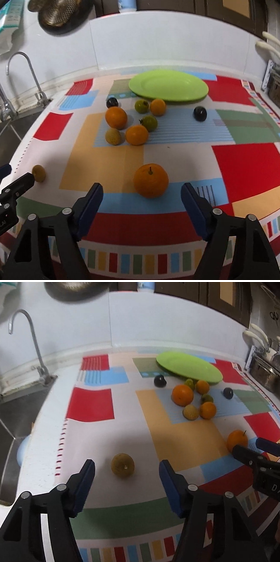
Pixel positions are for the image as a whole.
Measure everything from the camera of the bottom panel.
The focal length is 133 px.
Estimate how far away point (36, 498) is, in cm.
6.1
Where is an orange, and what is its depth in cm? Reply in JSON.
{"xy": [237, 440], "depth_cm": 14.6}
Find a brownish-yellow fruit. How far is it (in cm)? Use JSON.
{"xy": [122, 465], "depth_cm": 14.1}
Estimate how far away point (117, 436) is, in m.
0.193
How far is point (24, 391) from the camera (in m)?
0.342
